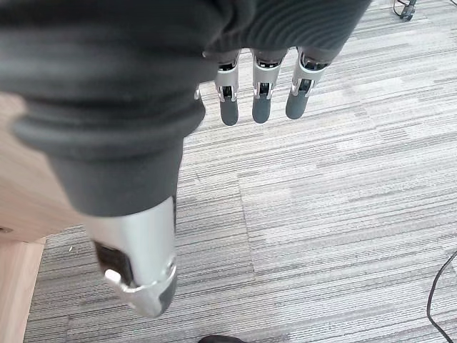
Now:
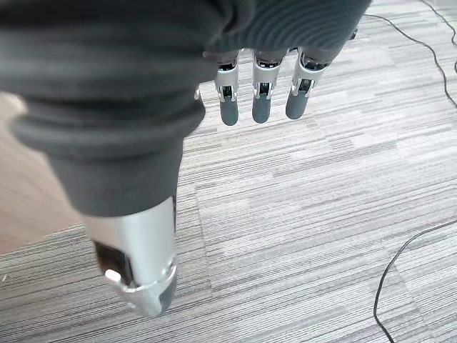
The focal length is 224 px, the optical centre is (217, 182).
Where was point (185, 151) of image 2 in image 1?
[227, 140]
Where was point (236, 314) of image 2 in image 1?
[279, 300]
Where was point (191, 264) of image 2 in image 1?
[234, 248]
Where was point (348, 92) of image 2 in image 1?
[404, 79]
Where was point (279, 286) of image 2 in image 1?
[323, 277]
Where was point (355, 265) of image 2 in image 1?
[406, 263]
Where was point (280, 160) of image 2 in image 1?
[325, 150]
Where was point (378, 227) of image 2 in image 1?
[435, 224]
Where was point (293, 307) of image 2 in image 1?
[337, 299]
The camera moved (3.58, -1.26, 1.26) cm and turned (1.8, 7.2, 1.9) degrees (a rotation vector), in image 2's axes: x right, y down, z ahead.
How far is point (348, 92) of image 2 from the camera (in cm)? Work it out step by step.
Same point in image 1: (404, 79)
Lens distortion: small
With the camera's turn undone = (404, 79) rotated by (-1.8, -7.2, -1.9) degrees = (356, 91)
Shift in x = 356 − 348 = 8 px, too small to triangulate
Depth ≈ 77.8 cm
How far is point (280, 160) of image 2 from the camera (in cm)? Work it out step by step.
Same point in image 1: (325, 150)
Lens distortion: small
With the camera's turn undone = (325, 150) rotated by (-1.8, -7.2, -1.9) degrees = (291, 156)
Shift in x = 291 − 280 = 11 px
Pixels from centre = 291 − 217 = 74 px
Depth = (focal length × move right − pixels from centre × move ahead) ÷ shift = (224 × 3.58 − 74 × 1.26) ÷ 11 = (801.92 − 93.24) ÷ 11 = 708.68 ÷ 11 = 64.4 cm
